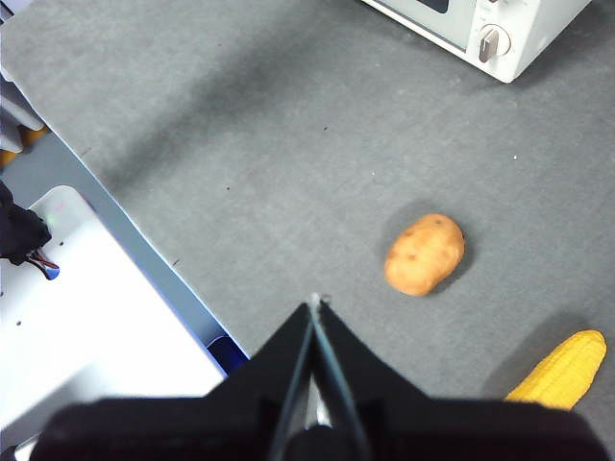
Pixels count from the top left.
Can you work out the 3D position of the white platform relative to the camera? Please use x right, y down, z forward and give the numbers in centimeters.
(-25.3, 12.0, 49.6)
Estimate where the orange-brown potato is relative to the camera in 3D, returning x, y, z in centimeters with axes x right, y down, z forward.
(10.7, 2.4, 41.6)
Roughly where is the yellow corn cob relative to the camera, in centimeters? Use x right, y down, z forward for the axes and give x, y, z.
(21.0, 13.0, 37.3)
